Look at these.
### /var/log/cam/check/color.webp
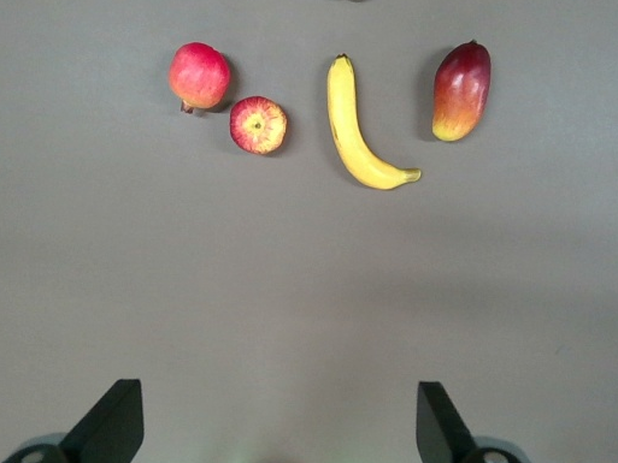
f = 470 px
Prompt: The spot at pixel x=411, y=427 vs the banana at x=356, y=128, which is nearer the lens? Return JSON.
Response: {"result": "banana at x=356, y=128"}

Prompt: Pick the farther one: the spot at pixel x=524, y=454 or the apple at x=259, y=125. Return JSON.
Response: {"result": "spot at pixel x=524, y=454"}

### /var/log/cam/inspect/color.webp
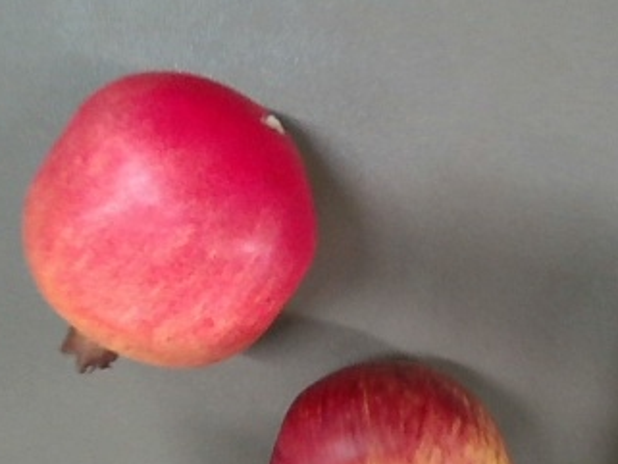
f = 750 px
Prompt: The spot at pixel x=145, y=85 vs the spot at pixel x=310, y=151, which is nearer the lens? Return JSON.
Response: {"result": "spot at pixel x=145, y=85"}

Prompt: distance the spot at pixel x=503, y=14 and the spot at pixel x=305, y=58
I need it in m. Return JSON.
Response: {"result_m": 0.063}

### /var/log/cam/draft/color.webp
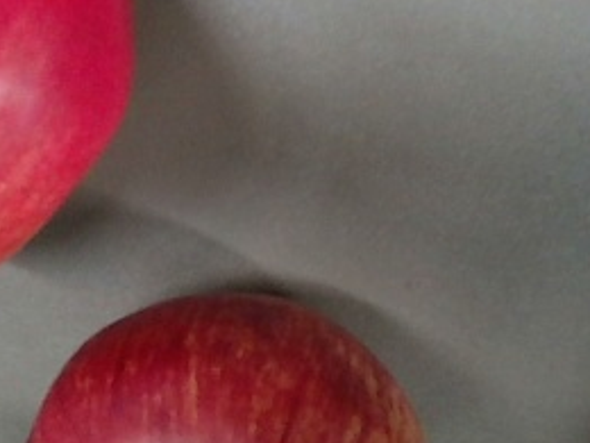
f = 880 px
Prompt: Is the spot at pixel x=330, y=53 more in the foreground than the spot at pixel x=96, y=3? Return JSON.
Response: {"result": false}

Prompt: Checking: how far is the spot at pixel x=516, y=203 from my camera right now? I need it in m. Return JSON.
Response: {"result_m": 0.178}

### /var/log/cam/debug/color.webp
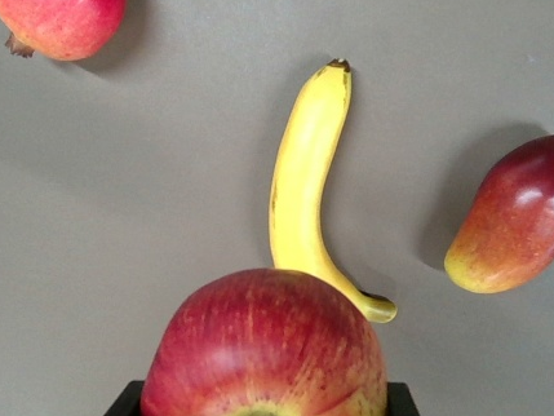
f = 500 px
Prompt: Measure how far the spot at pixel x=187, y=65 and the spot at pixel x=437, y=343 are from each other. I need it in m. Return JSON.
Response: {"result_m": 0.284}

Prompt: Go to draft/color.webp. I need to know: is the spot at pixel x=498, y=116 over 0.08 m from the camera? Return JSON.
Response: {"result": true}

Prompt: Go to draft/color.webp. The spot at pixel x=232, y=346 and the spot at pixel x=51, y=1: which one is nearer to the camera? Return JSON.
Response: {"result": "spot at pixel x=51, y=1"}

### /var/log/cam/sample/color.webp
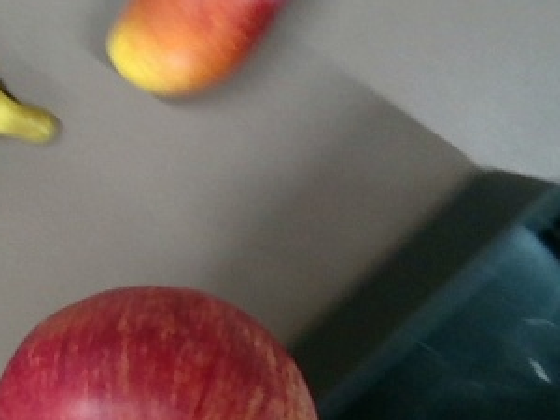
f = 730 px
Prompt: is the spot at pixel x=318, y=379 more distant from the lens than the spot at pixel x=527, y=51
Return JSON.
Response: {"result": false}

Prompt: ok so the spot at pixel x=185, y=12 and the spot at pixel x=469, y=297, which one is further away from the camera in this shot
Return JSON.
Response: {"result": "spot at pixel x=469, y=297"}

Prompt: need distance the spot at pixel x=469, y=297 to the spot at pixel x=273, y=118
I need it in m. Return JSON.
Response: {"result_m": 0.150}

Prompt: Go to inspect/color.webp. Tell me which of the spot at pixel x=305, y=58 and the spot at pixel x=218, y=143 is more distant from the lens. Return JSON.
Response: {"result": "spot at pixel x=305, y=58"}

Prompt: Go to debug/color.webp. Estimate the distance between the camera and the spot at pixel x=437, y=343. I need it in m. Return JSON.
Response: {"result_m": 0.388}

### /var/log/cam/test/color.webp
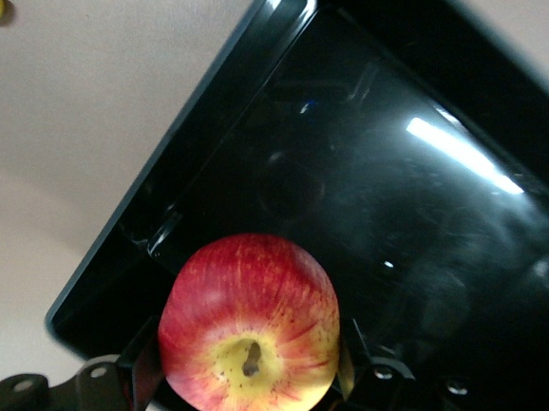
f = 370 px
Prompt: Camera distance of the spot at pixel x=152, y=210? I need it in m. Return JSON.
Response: {"result_m": 0.239}

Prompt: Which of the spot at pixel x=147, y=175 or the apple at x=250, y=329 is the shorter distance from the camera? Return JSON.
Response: {"result": "apple at x=250, y=329"}

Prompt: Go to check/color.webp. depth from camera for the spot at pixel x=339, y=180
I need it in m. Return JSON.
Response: {"result_m": 0.654}

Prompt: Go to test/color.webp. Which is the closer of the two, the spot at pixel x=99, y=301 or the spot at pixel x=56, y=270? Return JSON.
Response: {"result": "spot at pixel x=99, y=301"}

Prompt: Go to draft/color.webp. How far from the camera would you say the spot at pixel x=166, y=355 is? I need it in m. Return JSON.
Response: {"result_m": 0.137}

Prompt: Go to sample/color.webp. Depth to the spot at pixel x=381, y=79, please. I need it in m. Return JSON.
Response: {"result_m": 0.393}

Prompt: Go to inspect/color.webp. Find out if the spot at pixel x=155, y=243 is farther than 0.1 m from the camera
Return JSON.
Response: {"result": true}

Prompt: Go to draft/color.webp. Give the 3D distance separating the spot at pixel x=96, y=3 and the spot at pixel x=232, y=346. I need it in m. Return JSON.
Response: {"result_m": 0.056}

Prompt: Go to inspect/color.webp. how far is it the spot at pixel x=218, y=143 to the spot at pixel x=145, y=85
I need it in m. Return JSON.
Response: {"result_m": 0.024}

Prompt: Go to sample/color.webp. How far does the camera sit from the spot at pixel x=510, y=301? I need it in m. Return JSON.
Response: {"result_m": 0.420}

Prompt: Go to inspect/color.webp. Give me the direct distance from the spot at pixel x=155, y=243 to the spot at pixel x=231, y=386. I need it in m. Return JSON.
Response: {"result_m": 0.092}

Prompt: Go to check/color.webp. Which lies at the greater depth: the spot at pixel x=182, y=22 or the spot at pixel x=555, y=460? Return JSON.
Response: {"result": "spot at pixel x=555, y=460"}

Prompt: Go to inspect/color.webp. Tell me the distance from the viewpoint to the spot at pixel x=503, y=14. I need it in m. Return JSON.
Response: {"result_m": 0.232}

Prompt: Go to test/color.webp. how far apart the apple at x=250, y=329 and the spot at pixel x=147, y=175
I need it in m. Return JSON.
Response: {"result_m": 0.081}

